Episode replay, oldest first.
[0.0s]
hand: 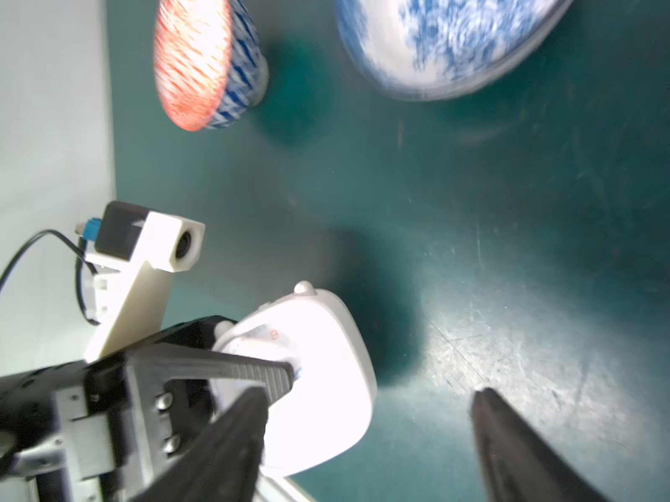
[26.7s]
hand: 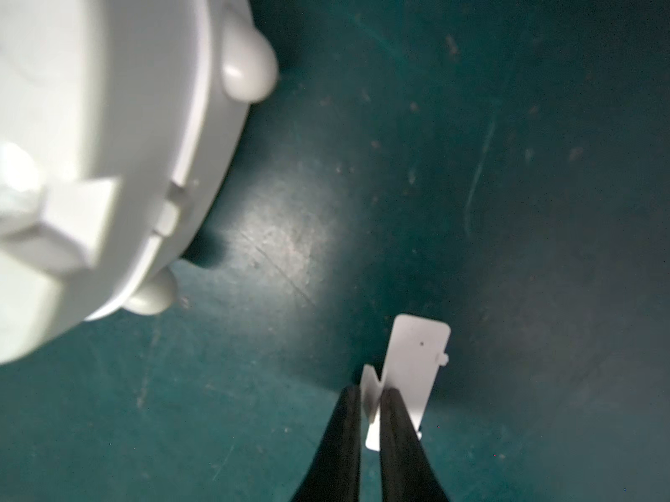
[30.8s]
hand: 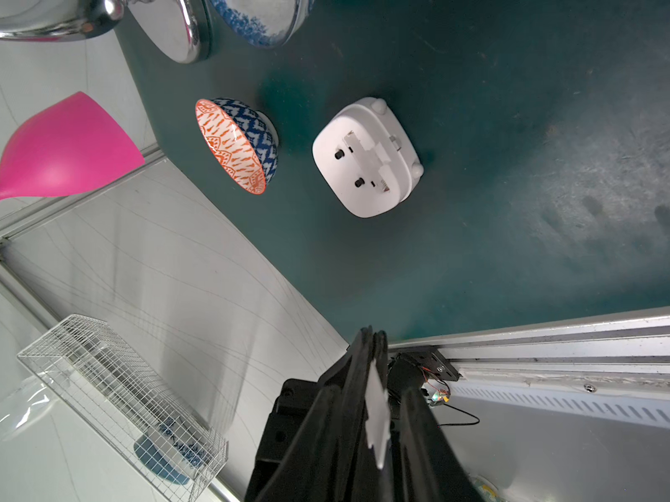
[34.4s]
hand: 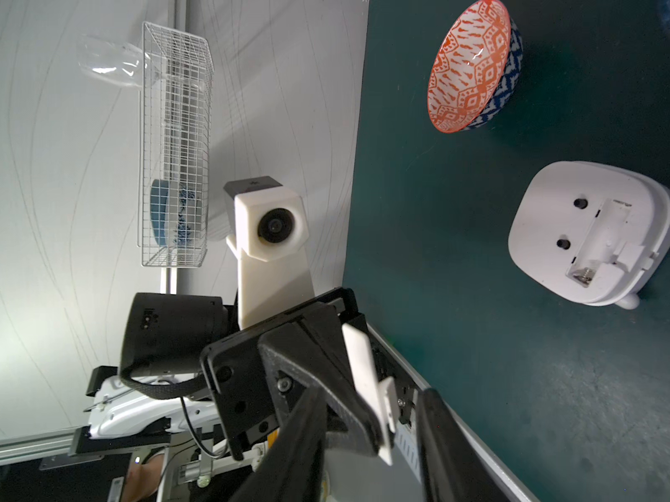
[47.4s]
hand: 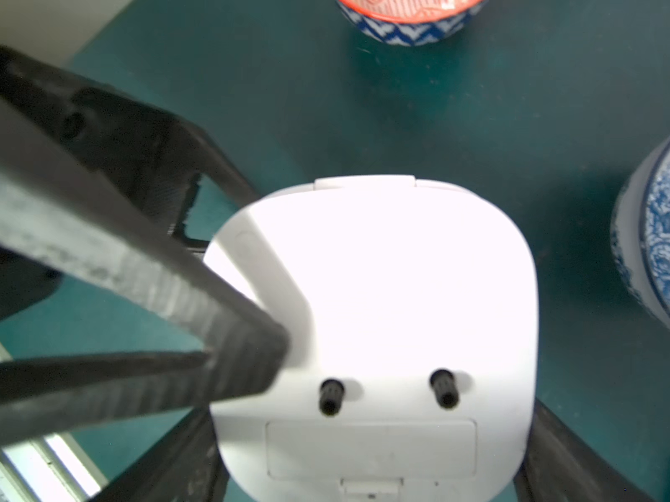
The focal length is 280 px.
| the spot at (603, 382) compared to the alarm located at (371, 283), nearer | alarm located at (371, 283) |
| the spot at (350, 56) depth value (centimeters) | 19.8 |
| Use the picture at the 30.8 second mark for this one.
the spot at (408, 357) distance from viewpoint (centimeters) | 48.1 |
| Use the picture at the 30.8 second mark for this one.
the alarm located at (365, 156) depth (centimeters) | 23.8 |
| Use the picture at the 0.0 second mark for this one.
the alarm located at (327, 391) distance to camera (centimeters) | 15.8 |
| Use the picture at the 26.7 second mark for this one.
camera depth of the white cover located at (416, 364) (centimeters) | 9.2 |
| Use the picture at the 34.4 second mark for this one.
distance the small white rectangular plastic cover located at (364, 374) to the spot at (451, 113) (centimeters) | 29.7 |
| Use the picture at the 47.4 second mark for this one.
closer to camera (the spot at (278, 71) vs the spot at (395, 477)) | spot at (395, 477) |
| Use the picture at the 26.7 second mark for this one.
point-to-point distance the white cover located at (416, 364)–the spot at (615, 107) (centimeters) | 8.4 |
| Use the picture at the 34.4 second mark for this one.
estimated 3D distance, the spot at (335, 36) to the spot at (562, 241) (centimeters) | 67.4 |
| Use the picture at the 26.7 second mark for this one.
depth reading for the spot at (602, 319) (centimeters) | 7.8 |
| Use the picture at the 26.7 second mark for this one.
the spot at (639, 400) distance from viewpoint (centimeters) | 8.5 |
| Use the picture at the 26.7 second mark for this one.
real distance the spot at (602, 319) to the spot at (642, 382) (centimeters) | 2.8 |
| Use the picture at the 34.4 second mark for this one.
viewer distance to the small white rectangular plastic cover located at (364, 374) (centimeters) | 10.7 |
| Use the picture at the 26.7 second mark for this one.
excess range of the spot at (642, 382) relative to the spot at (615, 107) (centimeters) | 2.3 |
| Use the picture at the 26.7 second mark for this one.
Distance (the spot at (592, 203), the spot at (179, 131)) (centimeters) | 9.9 |
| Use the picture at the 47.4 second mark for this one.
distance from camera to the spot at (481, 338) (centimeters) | 6.5 |
